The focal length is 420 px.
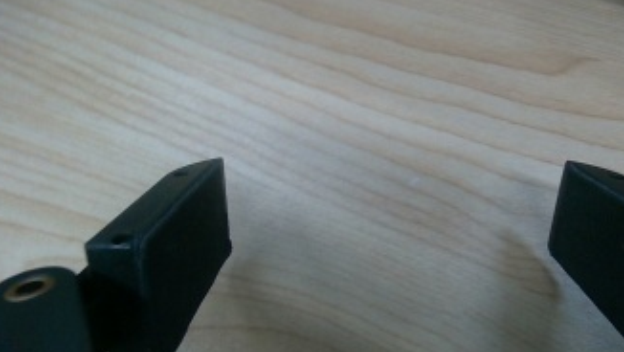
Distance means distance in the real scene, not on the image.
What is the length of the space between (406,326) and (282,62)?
0.304 feet

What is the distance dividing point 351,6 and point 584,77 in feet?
0.280

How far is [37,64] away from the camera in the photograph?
15.2 cm

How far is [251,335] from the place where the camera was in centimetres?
10.2

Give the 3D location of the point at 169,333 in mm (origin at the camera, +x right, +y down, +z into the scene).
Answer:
(-23, 26, 71)

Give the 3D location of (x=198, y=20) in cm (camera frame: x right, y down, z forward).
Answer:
(-4.2, -5.8, 15.6)

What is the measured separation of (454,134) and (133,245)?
0.311 ft

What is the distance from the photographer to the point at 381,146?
0.124 meters

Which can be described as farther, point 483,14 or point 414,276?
point 483,14

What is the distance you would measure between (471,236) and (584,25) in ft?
0.312

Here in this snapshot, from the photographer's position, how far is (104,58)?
0.495ft

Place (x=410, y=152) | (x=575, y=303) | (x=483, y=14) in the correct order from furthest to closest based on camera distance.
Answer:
(x=483, y=14) → (x=410, y=152) → (x=575, y=303)

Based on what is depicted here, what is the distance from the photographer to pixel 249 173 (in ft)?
0.405

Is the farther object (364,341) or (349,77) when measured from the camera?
(349,77)

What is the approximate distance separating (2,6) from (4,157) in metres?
0.074

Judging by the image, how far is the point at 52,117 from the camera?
14.0 centimetres

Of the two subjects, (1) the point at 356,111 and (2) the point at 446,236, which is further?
(1) the point at 356,111

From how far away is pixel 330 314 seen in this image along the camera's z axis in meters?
0.103

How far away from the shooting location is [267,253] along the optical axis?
112mm

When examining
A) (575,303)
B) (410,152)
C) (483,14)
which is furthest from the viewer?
(483,14)

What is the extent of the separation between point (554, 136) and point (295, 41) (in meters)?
0.091

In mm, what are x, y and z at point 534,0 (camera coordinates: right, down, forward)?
(84, -66, 148)

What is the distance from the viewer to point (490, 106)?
0.416ft
